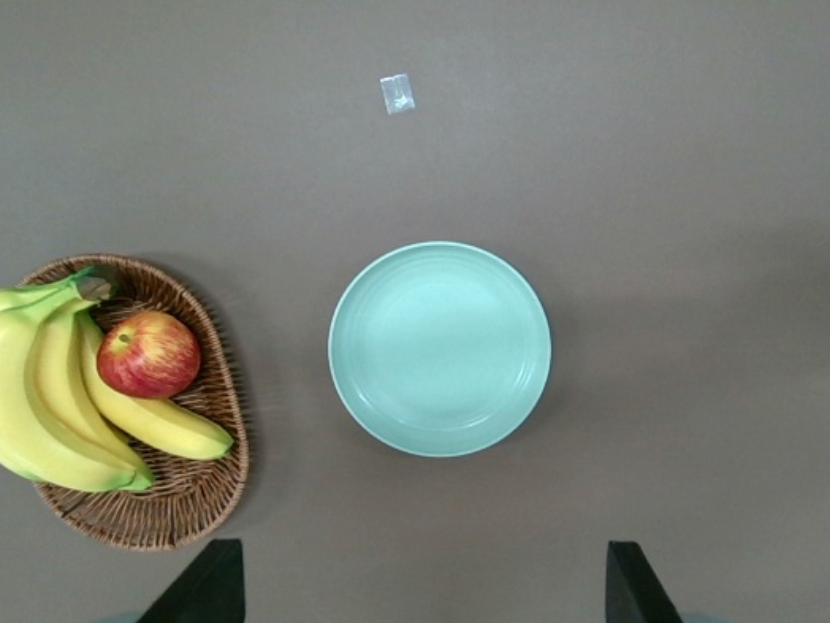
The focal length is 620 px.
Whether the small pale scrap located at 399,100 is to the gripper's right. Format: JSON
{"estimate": false}
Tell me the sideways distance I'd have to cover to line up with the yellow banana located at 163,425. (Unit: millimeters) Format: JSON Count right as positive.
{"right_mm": -253}
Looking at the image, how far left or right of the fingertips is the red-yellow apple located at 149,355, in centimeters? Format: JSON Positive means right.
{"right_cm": -24.7}
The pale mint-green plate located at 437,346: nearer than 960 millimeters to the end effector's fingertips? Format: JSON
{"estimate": true}
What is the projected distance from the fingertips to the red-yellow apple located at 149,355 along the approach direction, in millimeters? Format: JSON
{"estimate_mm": 333}
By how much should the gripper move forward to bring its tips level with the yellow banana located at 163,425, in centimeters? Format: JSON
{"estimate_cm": 36.3}
